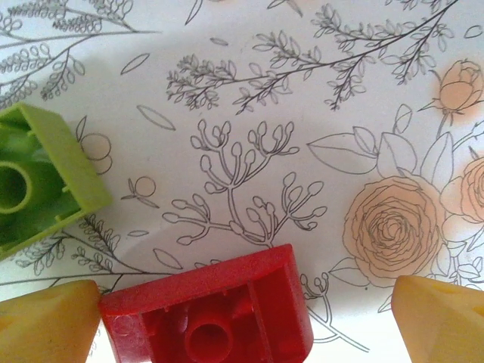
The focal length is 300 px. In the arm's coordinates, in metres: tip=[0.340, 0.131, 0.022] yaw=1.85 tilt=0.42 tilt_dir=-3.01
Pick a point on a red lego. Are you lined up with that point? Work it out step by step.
Red lego: pixel (236, 310)
Spot straight below the gripper: (247, 293)
Gap right in the picture ~ -0.004 m
Gap up in the picture ~ -0.001 m
Picture right, in the arm's axes = (cos(yaw), sin(yaw)) = (cos(1.85), sin(1.85)) = (-0.276, 0.961)
Picture up, in the arm's axes = (-sin(yaw), cos(yaw)) = (-0.961, -0.276)
Move = gap right * picture right + gap up * picture up = -0.004 * (-0.276, 0.961) + (-0.001) * (-0.961, -0.276) = (0.002, -0.004) m
Target = tip + move = (0.340, 0.131) + (0.002, -0.004) = (0.342, 0.127) m
Length of the move = sqrt(0.002**2 + (-0.004)**2) = 0.004 m
Lined up (within 0.02 m)? 0.004 < 0.02, so yes
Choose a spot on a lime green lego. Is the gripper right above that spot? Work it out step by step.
Lime green lego: pixel (51, 185)
Spot straight below the gripper: (247, 293)
Gap right in the picture ~ -0.055 m
Gap up in the picture ~ 0.036 m
Picture right, in the arm's axes = (cos(yaw), sin(yaw)) = (cos(1.85), sin(1.85)) = (-0.276, 0.961)
Picture up, in the arm's axes = (-sin(yaw), cos(yaw)) = (-0.961, -0.276)
Move = gap right * picture right + gap up * picture up = -0.055 * (-0.276, 0.961) + 0.036 * (-0.961, -0.276) = (-0.019, -0.063) m
Target = tip + move = (0.340, 0.131) + (-0.019, -0.063) = (0.321, 0.068) m
Length of the move = sqrt((-0.019)**2 + (-0.063)**2) = 0.066 m
Lined up (within 0.02 m)? 0.066 >= 0.02, so no
